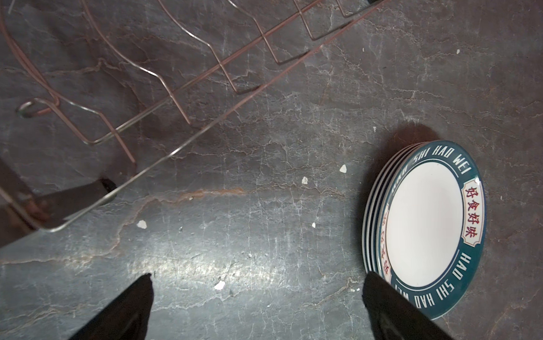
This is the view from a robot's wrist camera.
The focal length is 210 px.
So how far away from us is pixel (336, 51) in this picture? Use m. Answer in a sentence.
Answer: Pixel (336, 51) sits 0.22 metres from the camera.
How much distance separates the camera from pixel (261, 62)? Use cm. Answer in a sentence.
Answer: Pixel (261, 62) appears at a camera distance of 18 centimetres.
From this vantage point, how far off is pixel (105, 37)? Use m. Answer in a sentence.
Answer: Seen from the camera, pixel (105, 37) lies at a depth of 0.14 metres.
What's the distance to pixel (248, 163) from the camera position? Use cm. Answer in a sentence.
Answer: Seen from the camera, pixel (248, 163) lies at a depth of 19 centimetres.
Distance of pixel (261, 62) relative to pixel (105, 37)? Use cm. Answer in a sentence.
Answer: The actual distance between pixel (105, 37) and pixel (261, 62) is close to 11 centimetres.
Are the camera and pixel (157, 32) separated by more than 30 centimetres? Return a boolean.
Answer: false
